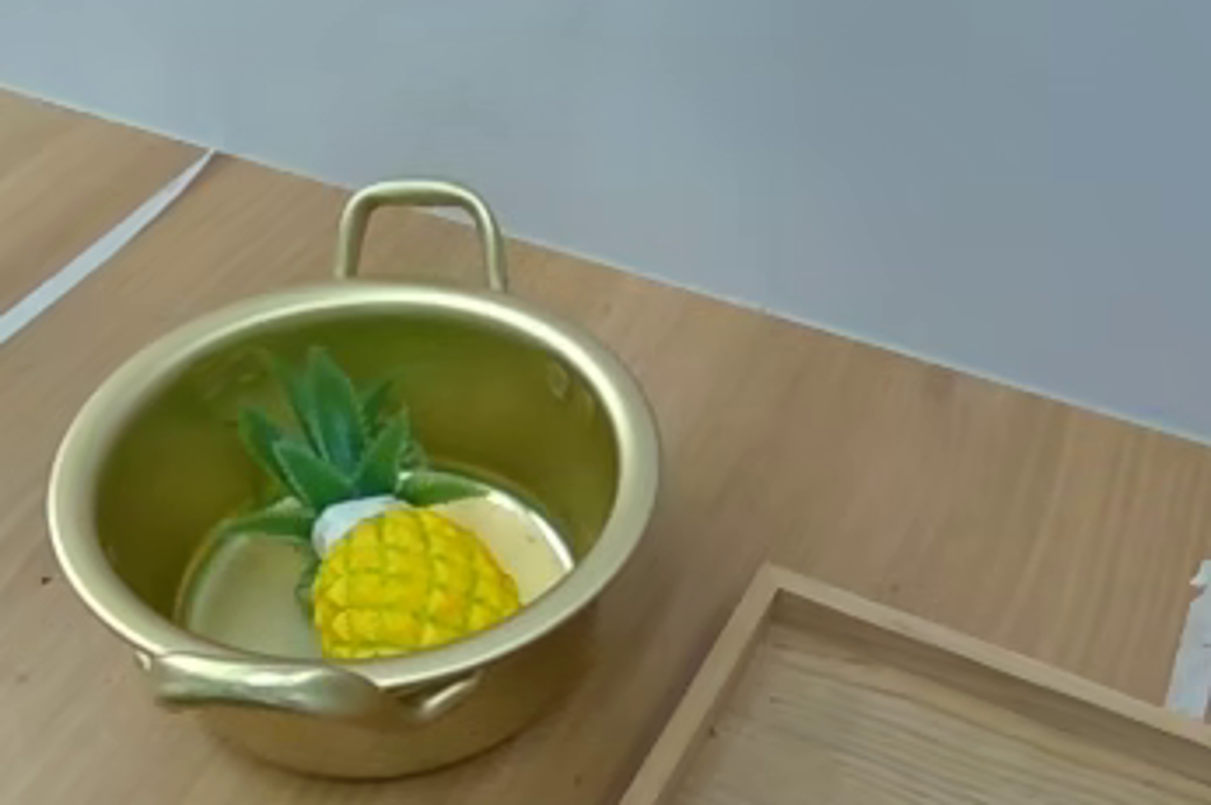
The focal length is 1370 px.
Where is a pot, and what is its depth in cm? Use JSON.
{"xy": [519, 400], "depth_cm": 43.3}
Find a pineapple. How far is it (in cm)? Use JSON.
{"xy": [404, 575], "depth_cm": 36.9}
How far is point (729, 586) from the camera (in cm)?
44.2
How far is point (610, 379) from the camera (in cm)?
39.7
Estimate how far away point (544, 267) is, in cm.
56.1
